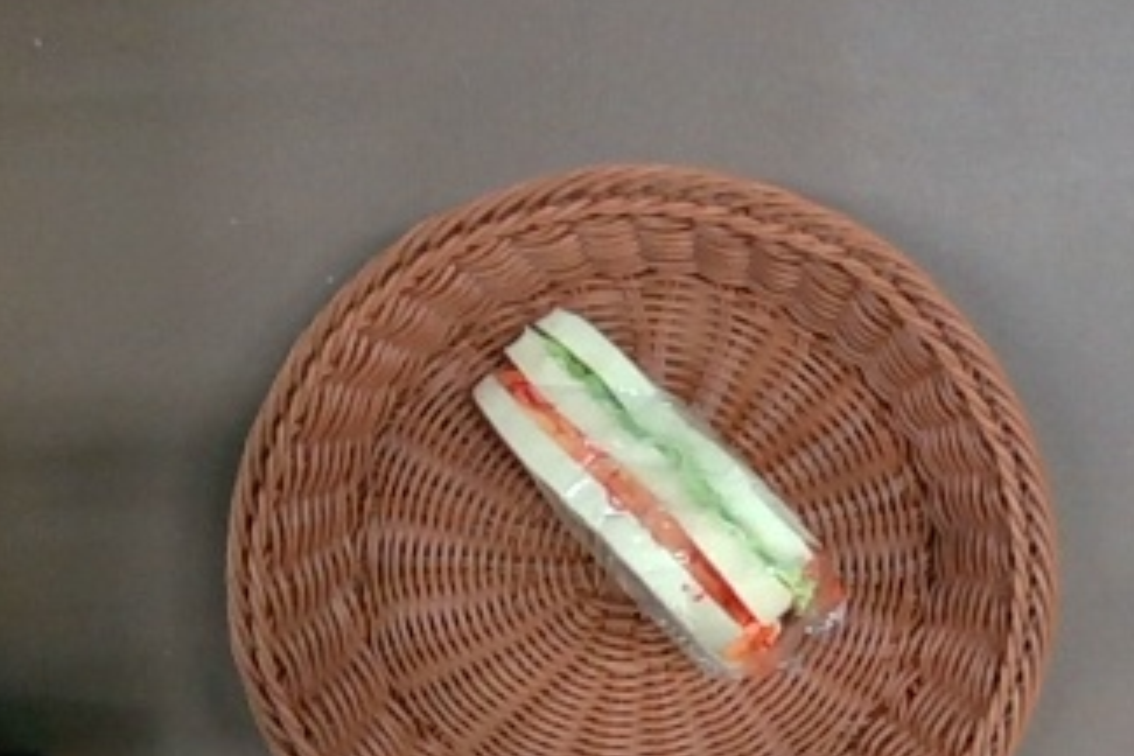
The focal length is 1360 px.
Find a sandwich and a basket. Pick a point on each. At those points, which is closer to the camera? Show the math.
Sandwich: at (726, 565), depth ≈ 40.9 cm
Basket: at (467, 701), depth ≈ 52.2 cm
Comparison: 40.9 < 52.2
Closer: sandwich
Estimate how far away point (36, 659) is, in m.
0.54
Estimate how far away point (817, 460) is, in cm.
50.6
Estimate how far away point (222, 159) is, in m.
0.50
